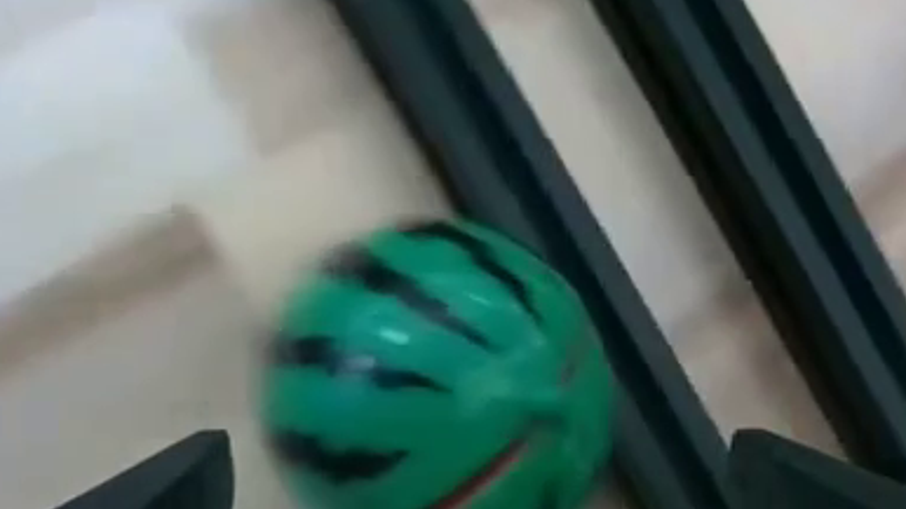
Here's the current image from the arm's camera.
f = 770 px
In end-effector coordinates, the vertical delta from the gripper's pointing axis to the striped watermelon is 0.9 cm up.
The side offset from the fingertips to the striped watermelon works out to 1.0 cm left.
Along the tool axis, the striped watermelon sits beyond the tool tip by 0.7 cm.
